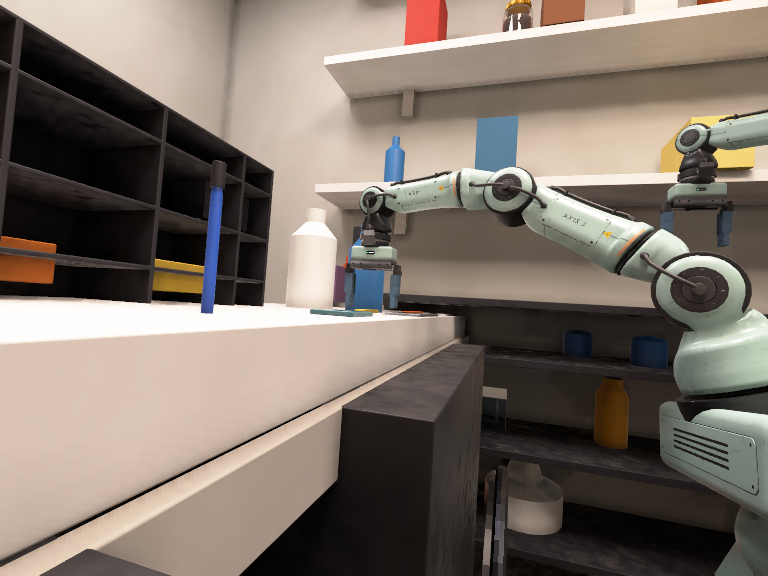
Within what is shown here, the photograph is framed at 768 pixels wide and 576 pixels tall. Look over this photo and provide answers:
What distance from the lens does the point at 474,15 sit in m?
1.73

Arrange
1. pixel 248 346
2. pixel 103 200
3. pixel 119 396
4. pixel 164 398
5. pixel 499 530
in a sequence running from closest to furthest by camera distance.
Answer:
pixel 119 396 < pixel 164 398 < pixel 248 346 < pixel 103 200 < pixel 499 530

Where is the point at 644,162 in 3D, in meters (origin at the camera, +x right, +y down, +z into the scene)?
(0.983, -0.474, 1.496)

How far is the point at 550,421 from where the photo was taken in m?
1.54

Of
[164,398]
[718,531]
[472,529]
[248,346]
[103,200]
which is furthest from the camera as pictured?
[718,531]

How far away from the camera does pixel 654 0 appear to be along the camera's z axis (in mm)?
1294

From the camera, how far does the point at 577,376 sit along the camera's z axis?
4.986 feet

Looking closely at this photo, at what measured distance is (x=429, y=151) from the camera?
1748 millimetres

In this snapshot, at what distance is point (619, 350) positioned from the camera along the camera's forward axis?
148.3cm

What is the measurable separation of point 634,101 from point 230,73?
1.91m

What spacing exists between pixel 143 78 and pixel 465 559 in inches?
78.58

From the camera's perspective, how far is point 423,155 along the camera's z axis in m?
1.75

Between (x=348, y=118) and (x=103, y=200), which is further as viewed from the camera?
(x=348, y=118)

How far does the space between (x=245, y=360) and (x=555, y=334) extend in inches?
59.06

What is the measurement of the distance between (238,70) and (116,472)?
2353 millimetres

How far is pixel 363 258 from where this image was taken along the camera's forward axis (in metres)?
0.88

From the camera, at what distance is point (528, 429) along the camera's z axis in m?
1.45

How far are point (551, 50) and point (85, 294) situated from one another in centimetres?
161.4

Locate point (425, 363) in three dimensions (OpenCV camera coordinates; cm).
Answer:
(7.5, 13.7, 71.8)

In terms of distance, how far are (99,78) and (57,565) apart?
59.6cm

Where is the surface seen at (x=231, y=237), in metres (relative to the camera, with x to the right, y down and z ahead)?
(-0.299, -0.099, 0.776)

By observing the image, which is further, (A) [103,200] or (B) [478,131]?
(B) [478,131]

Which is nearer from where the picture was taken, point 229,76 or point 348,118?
point 348,118
